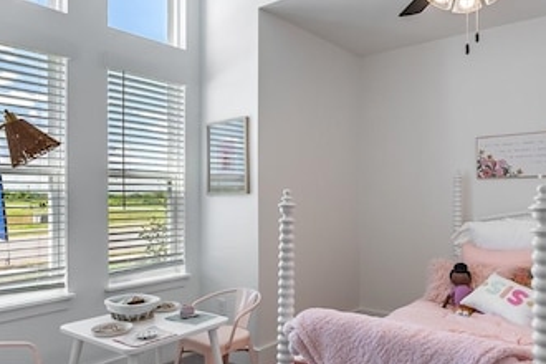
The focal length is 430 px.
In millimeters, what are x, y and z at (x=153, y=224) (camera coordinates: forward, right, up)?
(3485, -906, -334)

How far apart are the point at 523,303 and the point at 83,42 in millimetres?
3186

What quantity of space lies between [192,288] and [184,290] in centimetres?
8

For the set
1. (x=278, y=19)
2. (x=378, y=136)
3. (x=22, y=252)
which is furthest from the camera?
(x=378, y=136)

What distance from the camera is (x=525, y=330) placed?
2082 mm

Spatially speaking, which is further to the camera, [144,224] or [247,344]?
[144,224]

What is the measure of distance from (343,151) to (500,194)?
4.64ft

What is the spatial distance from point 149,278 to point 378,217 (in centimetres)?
209

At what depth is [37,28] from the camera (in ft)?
9.44

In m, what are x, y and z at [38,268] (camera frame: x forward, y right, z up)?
(2.93, -1.47, -0.56)

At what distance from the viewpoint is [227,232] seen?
3.48 metres

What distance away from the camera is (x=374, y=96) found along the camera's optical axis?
415cm

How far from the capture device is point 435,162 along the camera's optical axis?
12.2 ft

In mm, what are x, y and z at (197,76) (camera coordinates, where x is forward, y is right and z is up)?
(3734, -600, 870)

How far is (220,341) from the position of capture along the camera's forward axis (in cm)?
274

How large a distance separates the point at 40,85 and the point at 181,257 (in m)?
1.59

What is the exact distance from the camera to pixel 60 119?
9.88 feet

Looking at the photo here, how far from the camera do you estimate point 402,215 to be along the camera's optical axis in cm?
391

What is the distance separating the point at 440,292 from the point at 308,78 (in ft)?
6.58

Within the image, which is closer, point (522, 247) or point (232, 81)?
point (522, 247)

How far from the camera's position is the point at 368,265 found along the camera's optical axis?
162 inches

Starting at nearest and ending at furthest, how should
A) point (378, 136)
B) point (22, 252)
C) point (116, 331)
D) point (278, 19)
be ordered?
point (116, 331) → point (22, 252) → point (278, 19) → point (378, 136)

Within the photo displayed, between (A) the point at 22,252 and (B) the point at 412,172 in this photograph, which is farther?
(B) the point at 412,172
